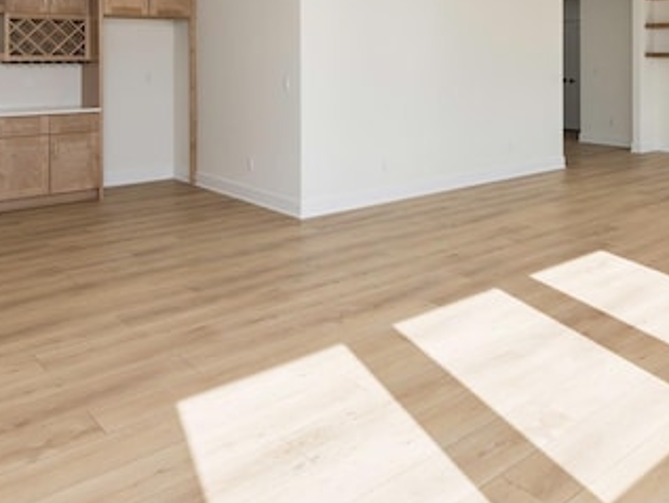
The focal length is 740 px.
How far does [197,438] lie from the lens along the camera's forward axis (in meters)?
2.81

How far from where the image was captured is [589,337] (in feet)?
11.9

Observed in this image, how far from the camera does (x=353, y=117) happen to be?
6.65 meters

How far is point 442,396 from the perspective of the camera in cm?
308

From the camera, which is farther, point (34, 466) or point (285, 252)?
point (285, 252)

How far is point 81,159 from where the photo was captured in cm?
721

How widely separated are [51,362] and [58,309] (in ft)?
2.52

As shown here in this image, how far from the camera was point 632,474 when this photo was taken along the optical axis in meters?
2.47

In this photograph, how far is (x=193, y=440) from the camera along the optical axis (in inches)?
110

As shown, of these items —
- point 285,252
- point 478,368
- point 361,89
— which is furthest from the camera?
point 361,89

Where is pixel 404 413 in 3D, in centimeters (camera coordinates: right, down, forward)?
(28, 62, 295)

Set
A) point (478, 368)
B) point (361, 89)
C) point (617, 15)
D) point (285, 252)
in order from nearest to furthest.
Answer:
point (478, 368)
point (285, 252)
point (361, 89)
point (617, 15)

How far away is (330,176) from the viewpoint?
21.7 ft

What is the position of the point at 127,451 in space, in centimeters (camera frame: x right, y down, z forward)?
(-72, 69, 275)

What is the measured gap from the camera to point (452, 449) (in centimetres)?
268

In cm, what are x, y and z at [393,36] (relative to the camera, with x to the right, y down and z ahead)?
(56, -201, 679)

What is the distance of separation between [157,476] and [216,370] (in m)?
0.84

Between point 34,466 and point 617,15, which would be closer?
point 34,466

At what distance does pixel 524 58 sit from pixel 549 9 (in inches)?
28.7

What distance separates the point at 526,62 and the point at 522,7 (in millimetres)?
605

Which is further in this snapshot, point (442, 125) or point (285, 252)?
point (442, 125)

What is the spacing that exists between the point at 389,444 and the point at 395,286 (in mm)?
1869

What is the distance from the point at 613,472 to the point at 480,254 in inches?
110
